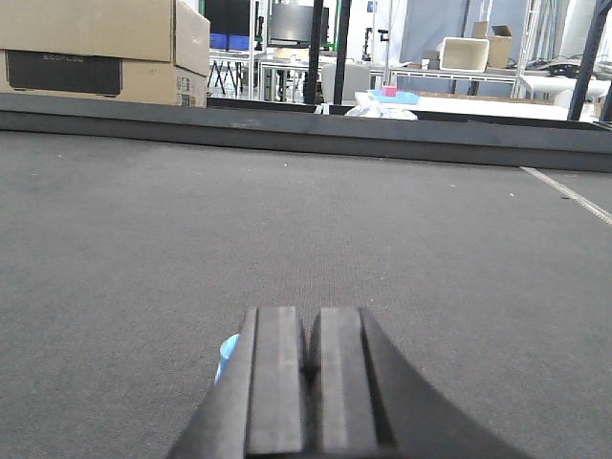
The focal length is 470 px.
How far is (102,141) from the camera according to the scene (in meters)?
0.959

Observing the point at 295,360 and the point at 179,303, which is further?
the point at 179,303

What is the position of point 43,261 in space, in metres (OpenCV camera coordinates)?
(-0.261, 0.048, 0.479)

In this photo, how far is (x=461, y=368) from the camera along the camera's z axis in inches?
14.18

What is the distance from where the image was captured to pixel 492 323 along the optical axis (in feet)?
1.380

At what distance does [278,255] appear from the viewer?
0.524m

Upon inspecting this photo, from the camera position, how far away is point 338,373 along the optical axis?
90 mm

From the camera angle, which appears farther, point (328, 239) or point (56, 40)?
point (56, 40)

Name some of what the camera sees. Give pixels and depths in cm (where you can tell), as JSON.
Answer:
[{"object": "block", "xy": [227, 357]}, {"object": "conveyor", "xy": [288, 220], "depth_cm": 62.5}]

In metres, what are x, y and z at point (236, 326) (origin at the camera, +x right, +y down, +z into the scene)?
(-0.056, 0.093, 0.393)

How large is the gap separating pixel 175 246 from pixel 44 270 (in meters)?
0.128

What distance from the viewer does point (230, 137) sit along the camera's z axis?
0.980 m

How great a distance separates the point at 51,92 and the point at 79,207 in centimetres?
49.4

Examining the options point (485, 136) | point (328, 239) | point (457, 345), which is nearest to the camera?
point (457, 345)

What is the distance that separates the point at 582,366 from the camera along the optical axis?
370 millimetres

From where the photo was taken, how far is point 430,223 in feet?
2.117

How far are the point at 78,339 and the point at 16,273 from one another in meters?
0.140

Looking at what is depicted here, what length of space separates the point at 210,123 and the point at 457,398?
766 mm
